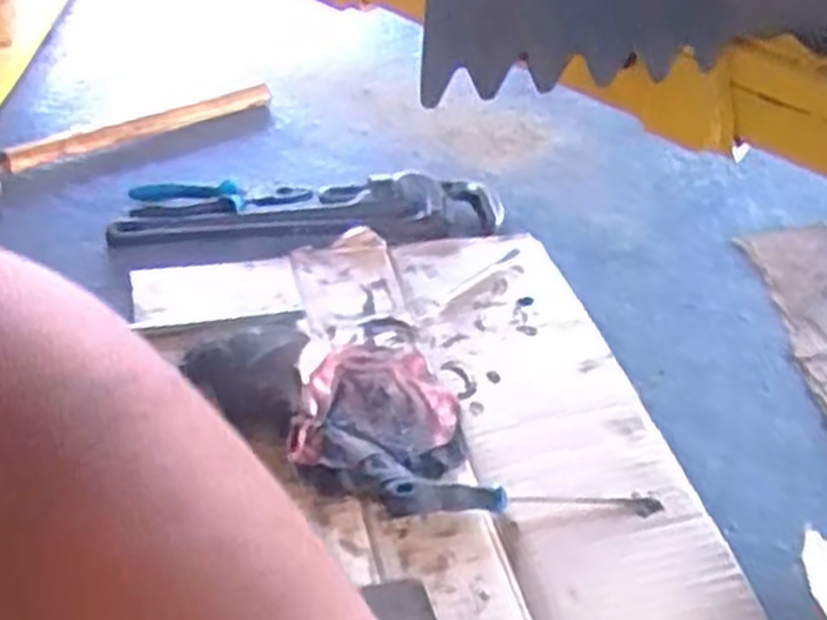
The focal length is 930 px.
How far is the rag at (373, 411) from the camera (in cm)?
81.3
